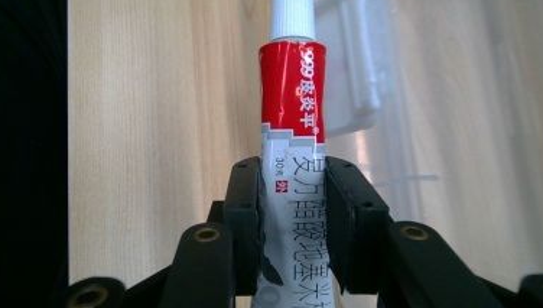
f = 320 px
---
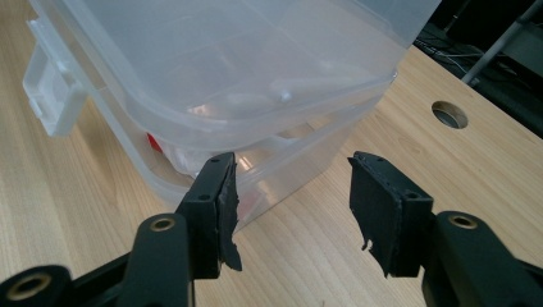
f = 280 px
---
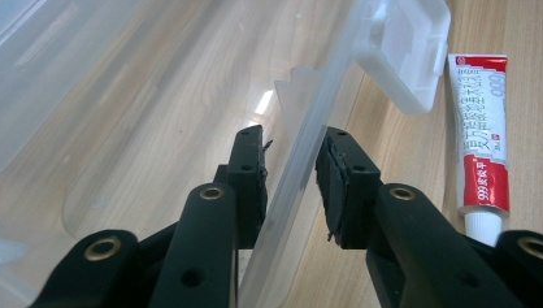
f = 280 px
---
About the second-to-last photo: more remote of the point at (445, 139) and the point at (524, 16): the point at (524, 16)
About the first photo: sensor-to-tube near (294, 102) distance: 9.5cm
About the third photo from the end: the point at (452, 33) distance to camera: 25.7cm
